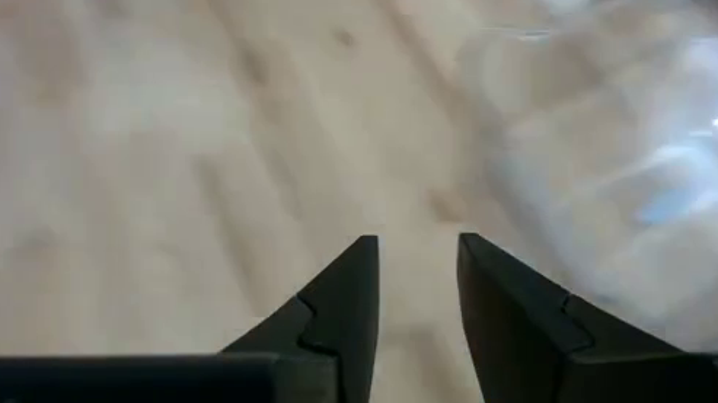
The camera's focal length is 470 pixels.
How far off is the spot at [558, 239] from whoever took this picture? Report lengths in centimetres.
About 28.3 centimetres.

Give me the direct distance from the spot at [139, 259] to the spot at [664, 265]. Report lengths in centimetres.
I get 31.2 centimetres.

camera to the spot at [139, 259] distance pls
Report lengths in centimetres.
I'd estimate 28.6 centimetres.

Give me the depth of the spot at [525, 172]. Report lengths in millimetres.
It's about 297 millimetres away.

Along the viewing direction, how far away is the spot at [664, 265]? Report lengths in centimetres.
Estimated at 27.6 centimetres.

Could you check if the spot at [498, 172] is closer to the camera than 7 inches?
No

